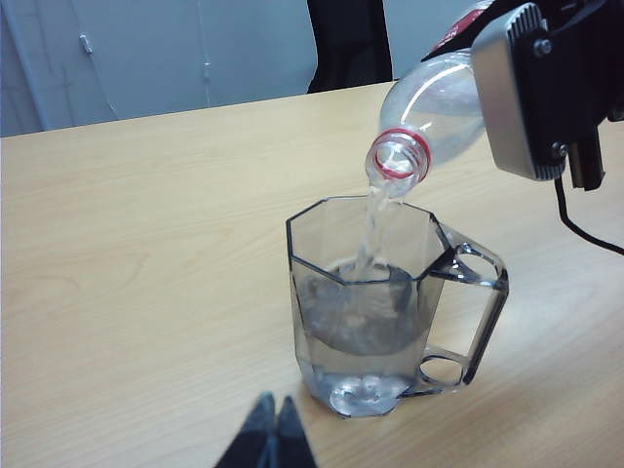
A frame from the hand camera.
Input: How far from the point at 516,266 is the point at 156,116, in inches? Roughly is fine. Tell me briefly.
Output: The estimated distance from the point at 516,266 to the point at 156,116 is 22 inches.
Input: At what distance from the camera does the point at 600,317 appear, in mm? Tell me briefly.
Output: From the lens, the point at 600,317 is about 315 millimetres away.
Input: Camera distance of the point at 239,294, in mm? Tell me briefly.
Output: In this image, the depth of the point at 239,294 is roughly 333 millimetres.
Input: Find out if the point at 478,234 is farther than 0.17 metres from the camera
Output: Yes.
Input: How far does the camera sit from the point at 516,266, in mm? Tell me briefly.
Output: The point at 516,266 lies at roughly 364 millimetres from the camera.
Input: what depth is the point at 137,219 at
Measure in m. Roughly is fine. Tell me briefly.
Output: In camera coordinates, the point at 137,219 has a depth of 0.42 metres.
